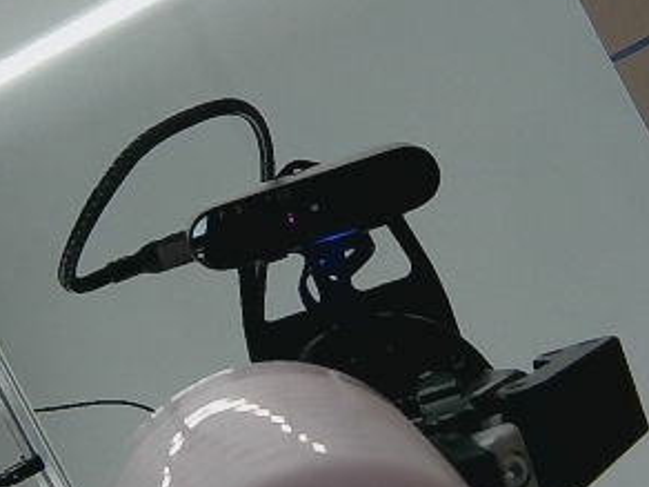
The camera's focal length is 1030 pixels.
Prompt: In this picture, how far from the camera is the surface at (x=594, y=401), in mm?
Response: Around 261 mm.

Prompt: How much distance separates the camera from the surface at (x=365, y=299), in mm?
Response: Around 327 mm.

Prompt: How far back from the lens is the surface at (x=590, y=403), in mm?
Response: Around 260 mm.

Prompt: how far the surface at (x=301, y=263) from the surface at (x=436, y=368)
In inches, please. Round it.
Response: Around 3 in.

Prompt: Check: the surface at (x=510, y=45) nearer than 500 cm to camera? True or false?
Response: True.

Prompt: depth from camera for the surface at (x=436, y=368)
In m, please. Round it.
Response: Around 0.31 m.

